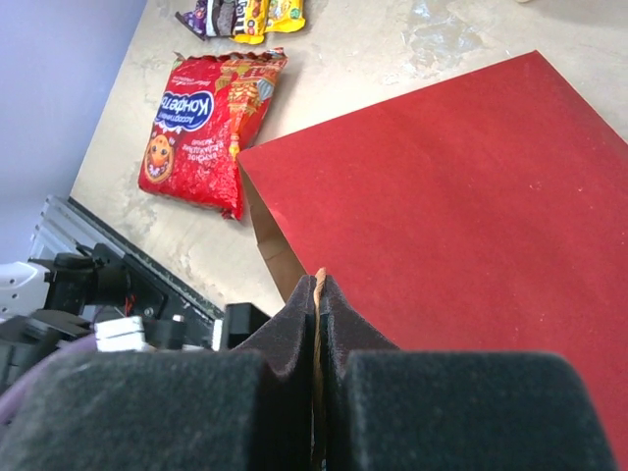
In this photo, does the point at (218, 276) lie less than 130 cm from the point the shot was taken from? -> yep
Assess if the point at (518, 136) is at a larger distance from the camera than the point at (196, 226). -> nope
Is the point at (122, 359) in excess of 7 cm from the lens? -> nope
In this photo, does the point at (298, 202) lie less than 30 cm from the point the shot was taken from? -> yep
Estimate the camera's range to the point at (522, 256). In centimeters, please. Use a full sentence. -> Relative to the camera, the point at (522, 256) sits at a depth of 22.9 cm.
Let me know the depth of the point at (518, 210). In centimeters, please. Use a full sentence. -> The z-distance from the camera to the point at (518, 210) is 24.6 cm.
